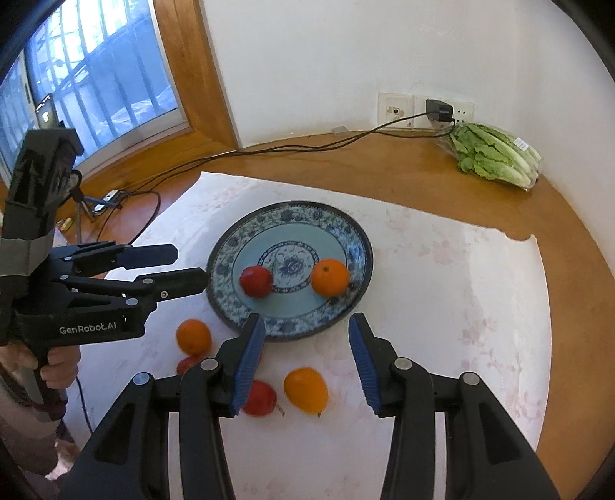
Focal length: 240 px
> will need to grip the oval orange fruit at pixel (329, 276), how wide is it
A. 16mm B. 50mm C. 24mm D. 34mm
D.
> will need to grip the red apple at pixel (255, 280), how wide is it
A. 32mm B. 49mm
A.
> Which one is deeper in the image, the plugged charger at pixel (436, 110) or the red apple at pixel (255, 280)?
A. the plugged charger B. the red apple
A.
